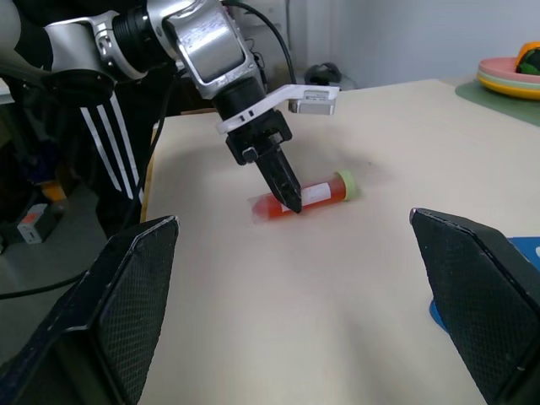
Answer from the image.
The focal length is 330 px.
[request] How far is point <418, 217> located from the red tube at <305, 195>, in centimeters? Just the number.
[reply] 23.5
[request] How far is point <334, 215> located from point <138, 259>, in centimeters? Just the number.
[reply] 28.6
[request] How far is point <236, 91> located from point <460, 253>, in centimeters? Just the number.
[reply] 25.5
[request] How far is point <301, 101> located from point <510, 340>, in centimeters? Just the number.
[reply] 27.5
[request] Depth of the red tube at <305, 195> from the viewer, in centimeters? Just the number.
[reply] 33.4
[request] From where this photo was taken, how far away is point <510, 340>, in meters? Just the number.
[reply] 0.061
